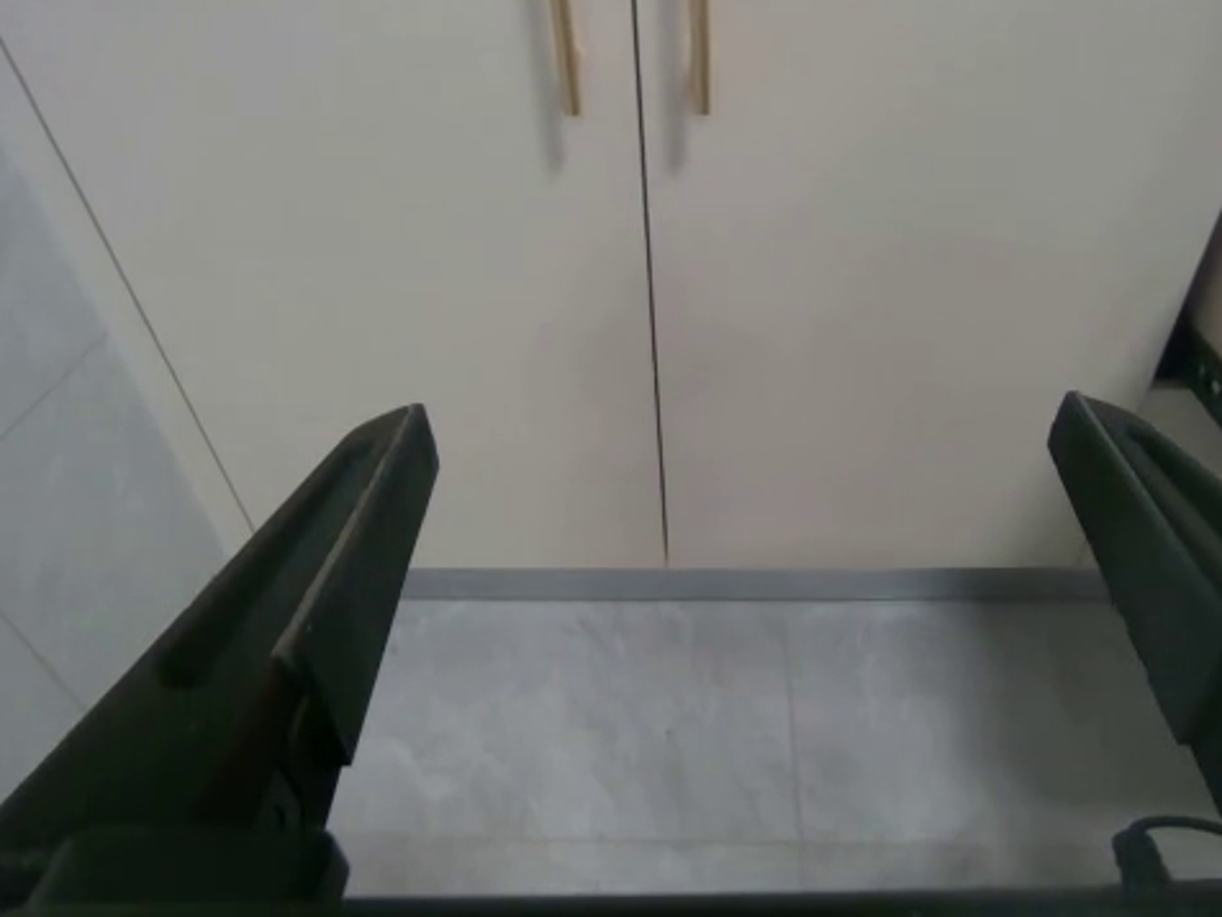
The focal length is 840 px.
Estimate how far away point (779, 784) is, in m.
0.77
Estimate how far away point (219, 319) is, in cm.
63.9
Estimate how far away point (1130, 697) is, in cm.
82.4
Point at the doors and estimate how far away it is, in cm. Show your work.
Position in the image: (894, 276)
Opposite edges: (655, 279), (1189, 279)
Size in the image = 1189 − 655 = 534 px
Physical size ≈ 39.0 cm
Depth = focal length × physical size / size in the image = 840 × 39.0 / 534 = 61.3 cm
